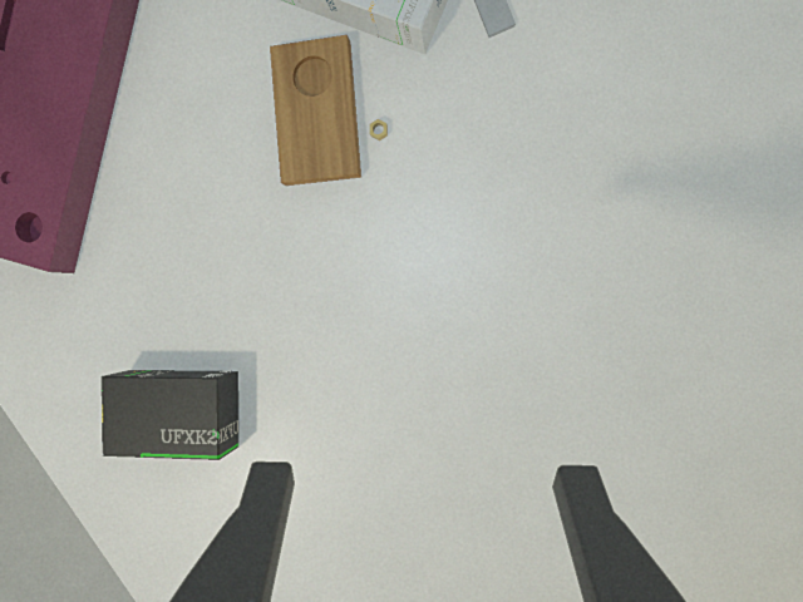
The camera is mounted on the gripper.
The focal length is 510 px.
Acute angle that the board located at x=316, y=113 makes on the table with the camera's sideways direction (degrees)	85
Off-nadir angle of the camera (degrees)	7
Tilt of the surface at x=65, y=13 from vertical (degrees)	90
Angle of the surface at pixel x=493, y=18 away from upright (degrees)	90
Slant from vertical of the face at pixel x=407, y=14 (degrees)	89
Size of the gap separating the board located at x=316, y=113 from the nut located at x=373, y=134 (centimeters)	0.7
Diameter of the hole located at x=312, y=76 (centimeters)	2.2
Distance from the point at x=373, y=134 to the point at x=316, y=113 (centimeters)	3.3
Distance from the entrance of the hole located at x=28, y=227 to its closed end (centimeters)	1.0
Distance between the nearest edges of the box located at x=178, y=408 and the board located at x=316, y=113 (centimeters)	11.1
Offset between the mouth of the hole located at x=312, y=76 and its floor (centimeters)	0.4
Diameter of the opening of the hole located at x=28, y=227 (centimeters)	1.8
